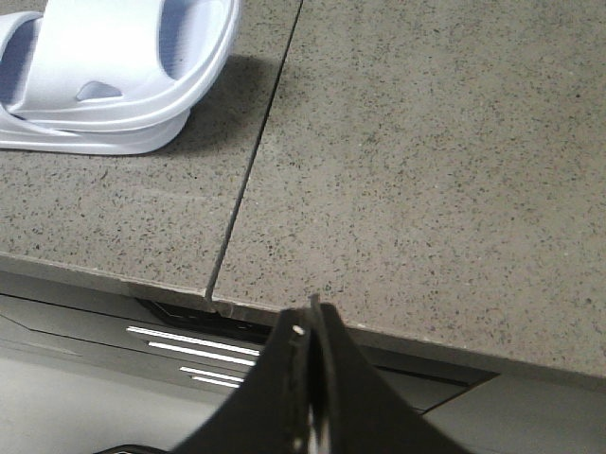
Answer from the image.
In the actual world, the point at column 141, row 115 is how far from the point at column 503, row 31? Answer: 12.3 in
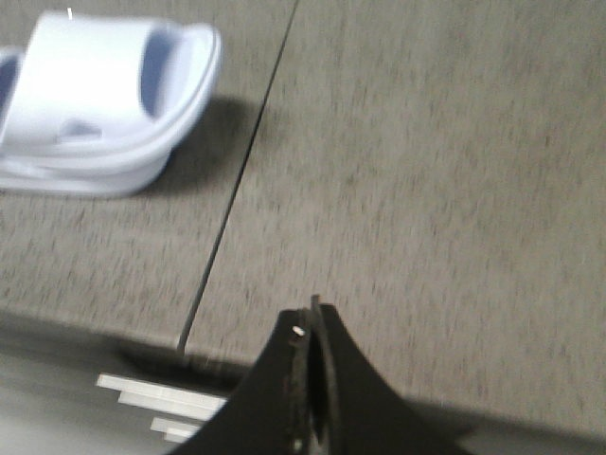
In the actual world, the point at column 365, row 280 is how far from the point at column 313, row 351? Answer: 8.8 in
